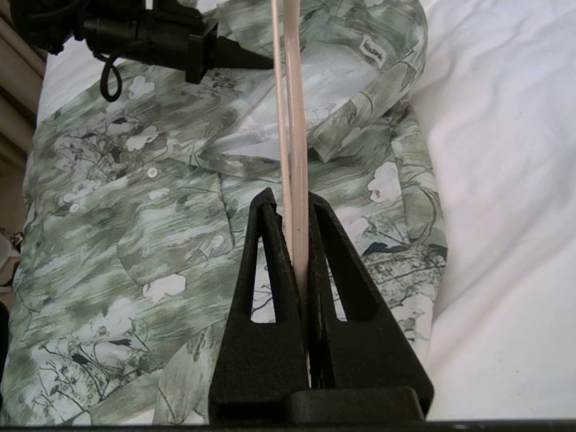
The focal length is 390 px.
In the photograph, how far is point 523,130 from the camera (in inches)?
11.82

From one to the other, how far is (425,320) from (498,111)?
0.614 ft

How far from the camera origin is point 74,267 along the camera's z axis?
38.5 cm

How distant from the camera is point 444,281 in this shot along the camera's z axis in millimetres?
258

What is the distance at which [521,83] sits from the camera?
325 millimetres

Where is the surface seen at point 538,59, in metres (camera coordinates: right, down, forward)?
(0.206, -0.129, 0.333)

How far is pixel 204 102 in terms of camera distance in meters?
0.483

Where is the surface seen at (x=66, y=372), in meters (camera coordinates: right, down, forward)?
(-0.186, 0.132, 0.310)

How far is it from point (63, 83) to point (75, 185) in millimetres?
272

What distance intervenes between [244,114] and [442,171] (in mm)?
214

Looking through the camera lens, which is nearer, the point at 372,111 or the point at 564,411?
the point at 564,411

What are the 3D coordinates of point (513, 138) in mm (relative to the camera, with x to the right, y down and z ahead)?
(167, -58, 300)

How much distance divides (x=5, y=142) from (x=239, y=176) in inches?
56.31

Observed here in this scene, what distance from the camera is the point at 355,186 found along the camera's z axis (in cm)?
33.1

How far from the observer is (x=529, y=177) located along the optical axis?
0.279 metres

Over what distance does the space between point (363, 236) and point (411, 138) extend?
94mm

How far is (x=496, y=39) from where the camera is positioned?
362 mm

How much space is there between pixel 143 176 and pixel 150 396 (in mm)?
239

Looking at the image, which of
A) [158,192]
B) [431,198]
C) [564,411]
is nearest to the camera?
[564,411]

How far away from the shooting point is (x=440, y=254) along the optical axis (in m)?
0.255

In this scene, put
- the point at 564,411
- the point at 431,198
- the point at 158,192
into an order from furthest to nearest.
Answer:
the point at 158,192 → the point at 431,198 → the point at 564,411

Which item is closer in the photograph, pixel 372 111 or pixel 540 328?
pixel 540 328

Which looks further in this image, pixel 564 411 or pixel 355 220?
pixel 355 220
